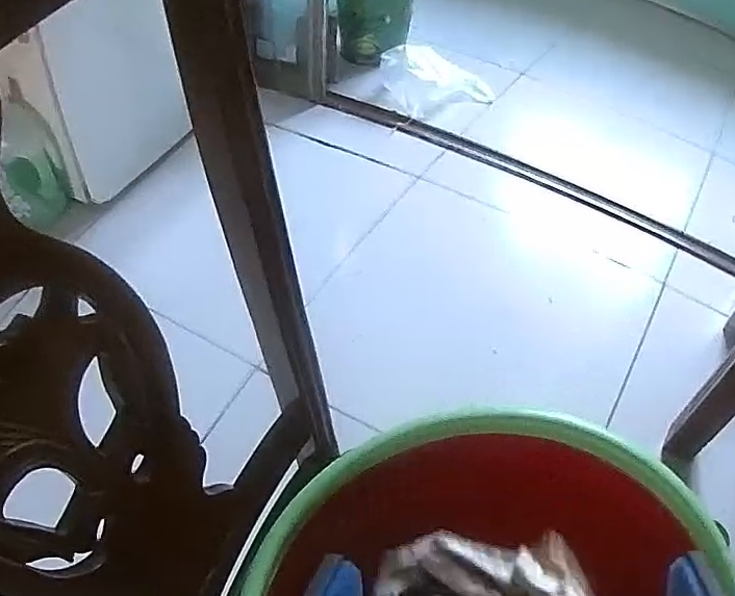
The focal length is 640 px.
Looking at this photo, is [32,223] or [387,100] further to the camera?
[387,100]

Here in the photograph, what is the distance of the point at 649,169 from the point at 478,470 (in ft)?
4.66

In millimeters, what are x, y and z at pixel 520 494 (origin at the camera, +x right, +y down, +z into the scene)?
(81, 105, 326)

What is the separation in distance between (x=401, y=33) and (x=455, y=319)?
3.198 feet

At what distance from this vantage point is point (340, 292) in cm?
124.3

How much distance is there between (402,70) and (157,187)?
2.296 ft

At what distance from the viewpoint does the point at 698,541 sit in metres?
0.26

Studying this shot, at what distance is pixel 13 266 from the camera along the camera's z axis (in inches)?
9.61

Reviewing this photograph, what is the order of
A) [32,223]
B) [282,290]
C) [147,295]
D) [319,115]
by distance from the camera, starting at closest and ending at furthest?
[282,290], [147,295], [32,223], [319,115]

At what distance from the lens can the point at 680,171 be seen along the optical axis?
151.5 centimetres

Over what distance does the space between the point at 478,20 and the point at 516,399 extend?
1440mm

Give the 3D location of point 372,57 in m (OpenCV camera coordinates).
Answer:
(-0.014, -0.677, 1.726)

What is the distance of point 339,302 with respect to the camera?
4.024ft

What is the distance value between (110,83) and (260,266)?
3.603 ft

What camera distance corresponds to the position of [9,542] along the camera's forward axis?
253 mm

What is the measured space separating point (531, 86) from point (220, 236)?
3.174ft

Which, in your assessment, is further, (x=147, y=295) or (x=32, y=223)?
(x=32, y=223)

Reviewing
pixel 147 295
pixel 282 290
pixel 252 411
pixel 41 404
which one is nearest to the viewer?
pixel 41 404

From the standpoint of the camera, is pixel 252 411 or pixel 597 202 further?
pixel 597 202

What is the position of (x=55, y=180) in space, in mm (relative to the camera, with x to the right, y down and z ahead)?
(-732, -291, 1350)

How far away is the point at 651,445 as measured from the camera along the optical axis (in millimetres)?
1015

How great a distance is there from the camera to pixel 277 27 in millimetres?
1580

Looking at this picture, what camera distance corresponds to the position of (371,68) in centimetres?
172.5
